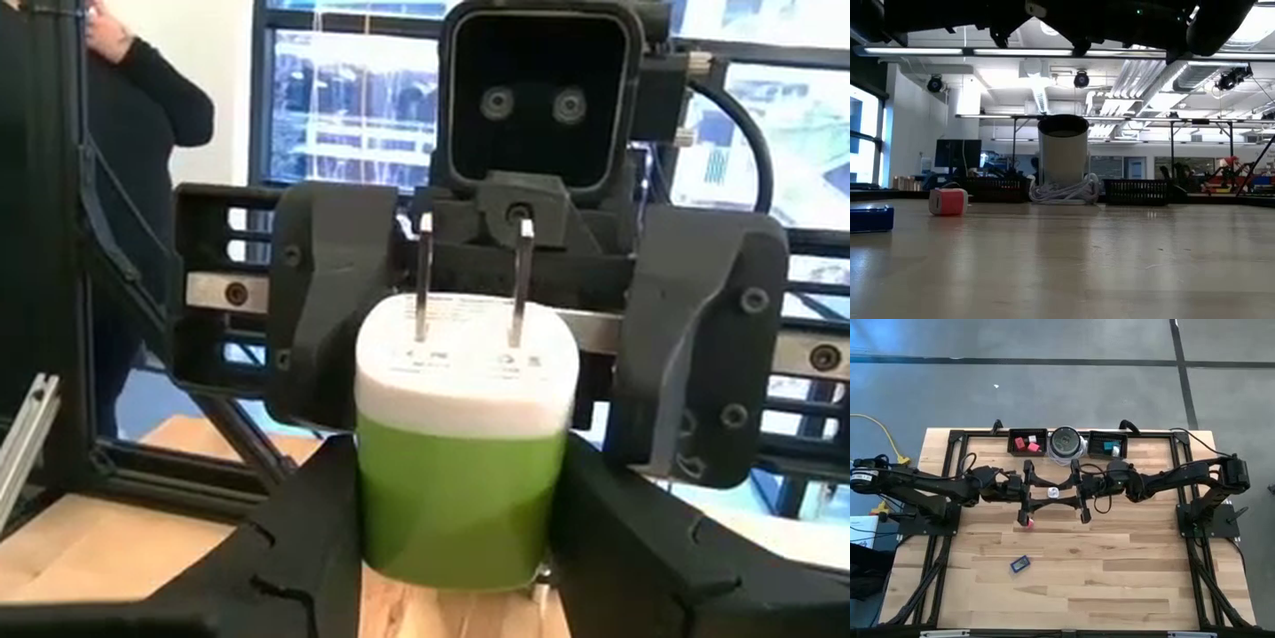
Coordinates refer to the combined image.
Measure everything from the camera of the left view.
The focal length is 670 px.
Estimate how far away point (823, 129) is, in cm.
305.7
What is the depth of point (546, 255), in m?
0.156
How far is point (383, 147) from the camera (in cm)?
330.2
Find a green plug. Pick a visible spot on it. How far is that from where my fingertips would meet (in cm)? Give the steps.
Where the fingertips would meet: at (464, 457), depth: about 10.9 cm
Green plug: at (460, 450), depth: about 8.7 cm
Forward = object depth - fingertip depth = 8.7 - 10.9 = -2.2 cm
Right of the fingertips: about -0.3 cm
Down from the fingertips: about -0.5 cm
Straight-line distance = sqrt(forward^2 + right^2 + down^2) = sqrt((-2.2)^2 + (-0.3)^2 + (-0.5)^2) = 2.3 cm
